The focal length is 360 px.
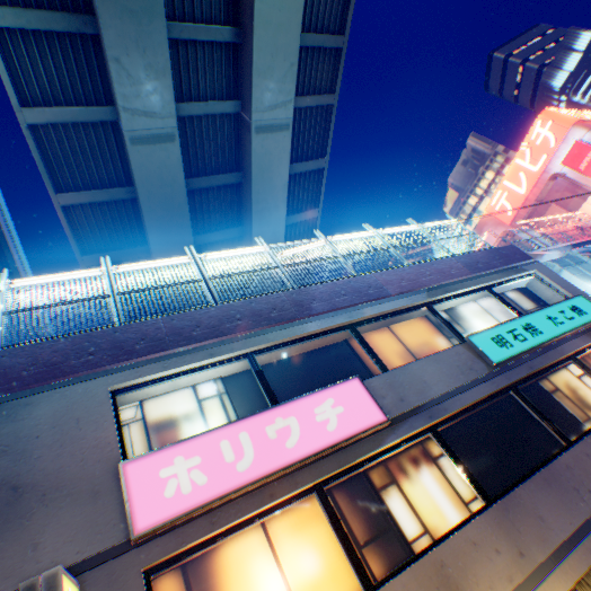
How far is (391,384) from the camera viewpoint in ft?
25.5

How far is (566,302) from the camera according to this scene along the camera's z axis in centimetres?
1131

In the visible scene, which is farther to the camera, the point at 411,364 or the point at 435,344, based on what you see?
the point at 435,344

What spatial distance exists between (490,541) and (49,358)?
8280 mm

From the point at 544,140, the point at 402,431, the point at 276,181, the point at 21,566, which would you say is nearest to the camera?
the point at 21,566

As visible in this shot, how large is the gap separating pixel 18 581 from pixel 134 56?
49.3 feet

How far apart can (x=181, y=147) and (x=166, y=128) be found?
2292 mm

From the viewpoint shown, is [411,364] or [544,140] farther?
[544,140]

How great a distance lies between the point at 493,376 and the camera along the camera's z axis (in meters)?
8.48

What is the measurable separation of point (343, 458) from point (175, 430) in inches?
125

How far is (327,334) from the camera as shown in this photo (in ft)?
29.5

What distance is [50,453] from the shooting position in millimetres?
5628

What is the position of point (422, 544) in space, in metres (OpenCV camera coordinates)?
(2.17, 4.24, 6.10)

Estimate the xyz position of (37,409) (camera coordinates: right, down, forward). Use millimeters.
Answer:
(-4295, 1911, 6097)

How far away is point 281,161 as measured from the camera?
61.1 ft

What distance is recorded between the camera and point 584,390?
9.51m

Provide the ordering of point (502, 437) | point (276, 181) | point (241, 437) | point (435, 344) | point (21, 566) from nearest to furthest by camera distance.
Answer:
1. point (21, 566)
2. point (241, 437)
3. point (502, 437)
4. point (435, 344)
5. point (276, 181)

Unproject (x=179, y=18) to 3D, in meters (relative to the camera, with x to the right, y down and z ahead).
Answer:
(-4.52, -10.85, 14.27)

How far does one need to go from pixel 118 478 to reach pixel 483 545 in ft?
19.0

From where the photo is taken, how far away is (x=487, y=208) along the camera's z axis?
1908 inches

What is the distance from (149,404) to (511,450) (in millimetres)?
7738

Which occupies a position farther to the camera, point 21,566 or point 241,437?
point 241,437

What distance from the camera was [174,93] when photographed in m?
14.4
